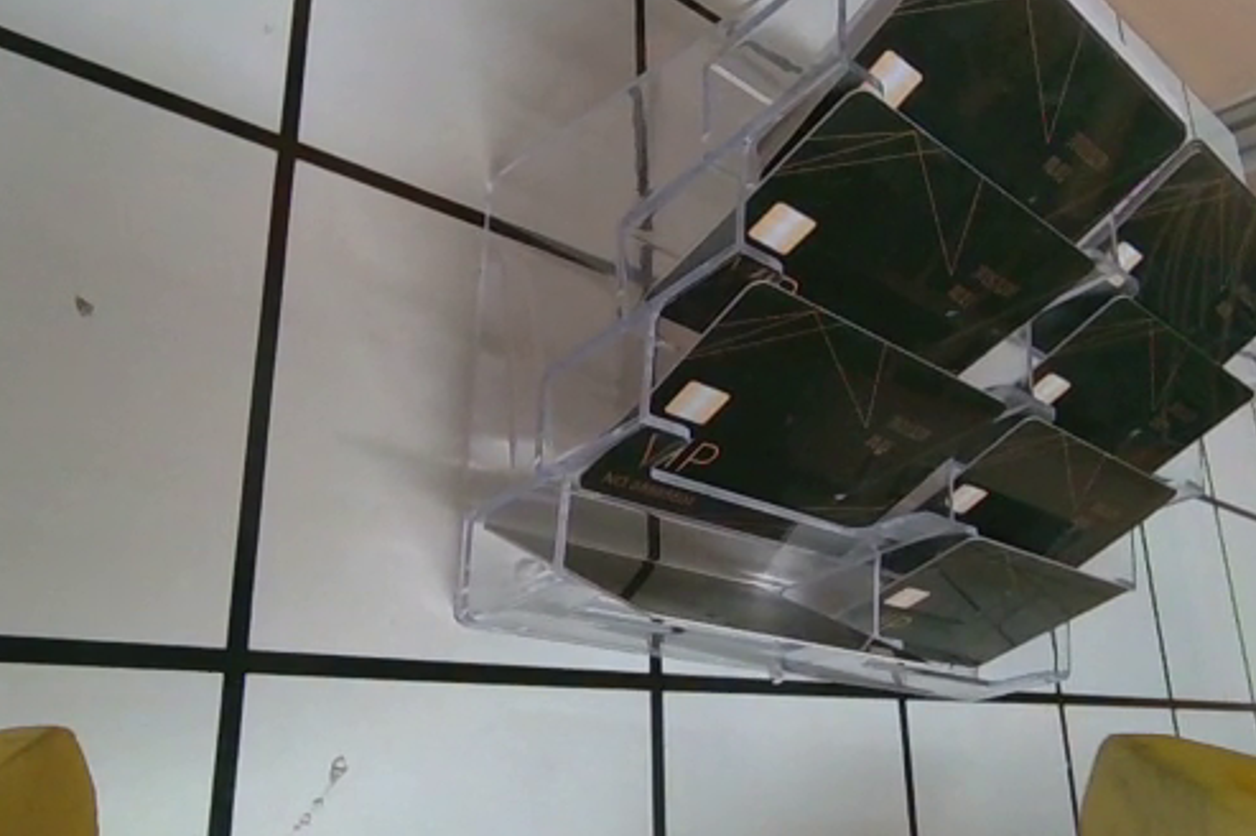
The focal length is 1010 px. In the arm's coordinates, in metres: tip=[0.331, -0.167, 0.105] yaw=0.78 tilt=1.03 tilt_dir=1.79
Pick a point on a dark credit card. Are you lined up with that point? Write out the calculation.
Dark credit card: at (813, 419)
Spot straight below the gripper: (190, 781)
Gap right in the picture ≈ 0.095 m
Gap up in the picture ≈ 0.069 m
Picture right, in the arm's axes = (cos(yaw), sin(yaw)) = (cos(0.78), sin(0.78)) = (0.711, 0.703)
Picture up, in the arm's axes = (-sin(yaw), cos(yaw)) = (-0.703, 0.711)
Move = gap right × picture right + gap up × picture up = 0.095 × (0.711, 0.703) + 0.069 × (-0.703, 0.711) = (0.019, 0.116) m
New position = tip + move = (0.331, -0.167) + (0.019, 0.116) = (0.350, -0.051) m
Length of the move = √(0.019² + 0.116²) = 0.118 m
Lined up (within 0.02 m)? 0.118 ≥ 0.02, so no
